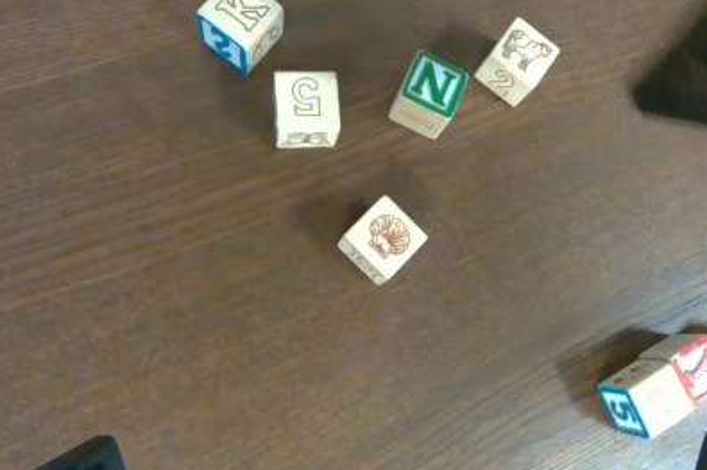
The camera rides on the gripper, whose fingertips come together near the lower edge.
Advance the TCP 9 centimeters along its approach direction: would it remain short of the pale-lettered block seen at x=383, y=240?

Yep

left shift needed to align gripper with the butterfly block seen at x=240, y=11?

Yep

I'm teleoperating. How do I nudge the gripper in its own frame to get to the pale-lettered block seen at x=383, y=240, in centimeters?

1.5 centimeters left / 4.3 centimeters down / 18.6 centimeters forward

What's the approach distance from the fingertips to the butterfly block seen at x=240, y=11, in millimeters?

Approximately 236 millimeters

